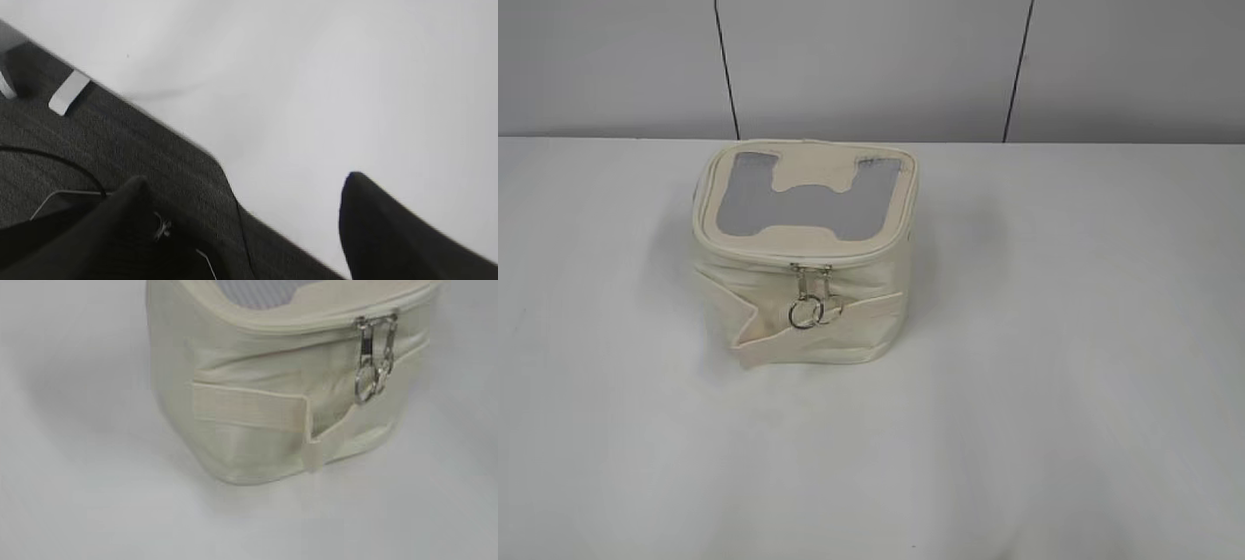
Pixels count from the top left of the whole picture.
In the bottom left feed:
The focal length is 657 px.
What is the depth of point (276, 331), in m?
0.367
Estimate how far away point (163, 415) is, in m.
0.525
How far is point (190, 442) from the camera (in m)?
0.491
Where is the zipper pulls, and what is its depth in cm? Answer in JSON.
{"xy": [373, 354], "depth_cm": 40.9}
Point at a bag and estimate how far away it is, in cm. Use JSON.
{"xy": [293, 345], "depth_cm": 37.5}
